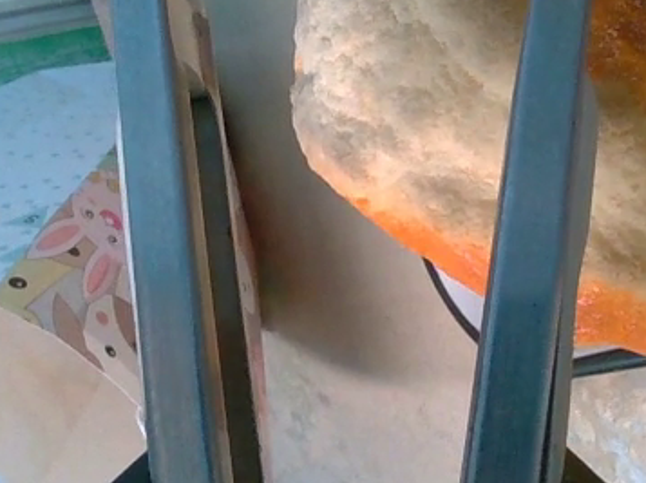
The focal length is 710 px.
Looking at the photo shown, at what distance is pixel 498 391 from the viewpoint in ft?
0.257

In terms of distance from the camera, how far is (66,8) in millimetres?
758

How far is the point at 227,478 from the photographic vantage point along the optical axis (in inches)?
3.22

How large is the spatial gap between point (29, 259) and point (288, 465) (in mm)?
410

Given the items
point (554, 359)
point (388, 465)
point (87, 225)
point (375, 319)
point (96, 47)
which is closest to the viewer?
point (554, 359)

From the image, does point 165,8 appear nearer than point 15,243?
Yes

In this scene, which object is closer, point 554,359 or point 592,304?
point 554,359

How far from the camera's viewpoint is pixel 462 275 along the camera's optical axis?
13.8 cm

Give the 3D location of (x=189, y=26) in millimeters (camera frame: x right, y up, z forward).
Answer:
(-17, 27, 88)

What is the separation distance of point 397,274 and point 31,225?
0.474 ft

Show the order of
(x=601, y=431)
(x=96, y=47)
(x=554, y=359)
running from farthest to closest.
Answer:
(x=96, y=47) → (x=601, y=431) → (x=554, y=359)

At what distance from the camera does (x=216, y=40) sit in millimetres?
417

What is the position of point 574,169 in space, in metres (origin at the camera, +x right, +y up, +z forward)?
(0.029, 0.008, 0.080)

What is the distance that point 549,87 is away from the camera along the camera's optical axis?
0.082 m

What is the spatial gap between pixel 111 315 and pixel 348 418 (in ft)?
0.696

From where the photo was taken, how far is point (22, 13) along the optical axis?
74.2cm

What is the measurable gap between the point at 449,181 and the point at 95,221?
0.574 ft

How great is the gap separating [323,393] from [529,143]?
0.382 metres

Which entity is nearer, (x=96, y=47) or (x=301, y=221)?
(x=301, y=221)

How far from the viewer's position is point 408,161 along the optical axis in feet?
0.427

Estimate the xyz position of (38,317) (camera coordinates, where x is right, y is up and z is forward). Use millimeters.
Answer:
(-88, -23, 222)

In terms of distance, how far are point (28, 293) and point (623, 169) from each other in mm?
186

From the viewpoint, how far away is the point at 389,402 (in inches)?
13.91
